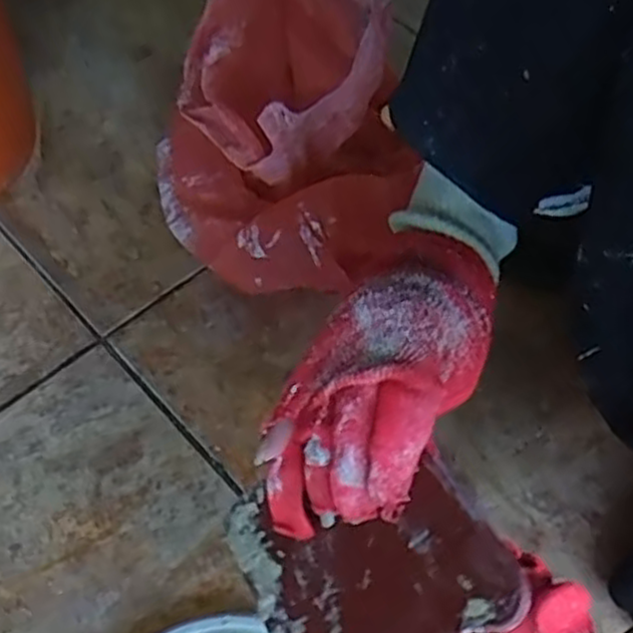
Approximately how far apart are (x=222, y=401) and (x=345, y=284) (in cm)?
11.5

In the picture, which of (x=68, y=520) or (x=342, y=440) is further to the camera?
(x=68, y=520)

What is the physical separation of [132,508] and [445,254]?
0.832 ft

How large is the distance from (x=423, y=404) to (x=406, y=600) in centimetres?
7.8

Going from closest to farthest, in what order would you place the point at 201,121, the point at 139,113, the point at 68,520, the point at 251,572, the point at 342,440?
the point at 342,440
the point at 251,572
the point at 68,520
the point at 201,121
the point at 139,113

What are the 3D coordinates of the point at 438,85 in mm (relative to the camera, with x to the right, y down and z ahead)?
(45, -84, 277)

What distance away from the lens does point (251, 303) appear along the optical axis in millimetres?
554

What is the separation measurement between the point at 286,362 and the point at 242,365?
3.1cm

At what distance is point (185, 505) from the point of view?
473 millimetres

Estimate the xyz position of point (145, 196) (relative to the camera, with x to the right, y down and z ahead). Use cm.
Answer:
(-13.7, -9.6, 62.0)

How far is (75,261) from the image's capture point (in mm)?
583

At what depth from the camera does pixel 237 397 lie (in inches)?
20.30

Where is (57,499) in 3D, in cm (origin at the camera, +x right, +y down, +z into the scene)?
(-16.1, 11.4, 47.8)

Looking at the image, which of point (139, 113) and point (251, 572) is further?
point (139, 113)

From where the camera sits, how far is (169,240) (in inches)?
23.31

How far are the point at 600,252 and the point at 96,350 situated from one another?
38.9cm

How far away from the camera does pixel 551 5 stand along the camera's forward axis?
0.241 meters

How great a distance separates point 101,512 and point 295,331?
0.571 feet

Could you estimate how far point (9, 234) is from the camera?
588mm

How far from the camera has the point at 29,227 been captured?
23.36 inches

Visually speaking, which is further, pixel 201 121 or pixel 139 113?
pixel 139 113

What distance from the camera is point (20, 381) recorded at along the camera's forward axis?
0.526 meters

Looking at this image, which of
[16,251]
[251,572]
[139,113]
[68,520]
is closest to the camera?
[251,572]
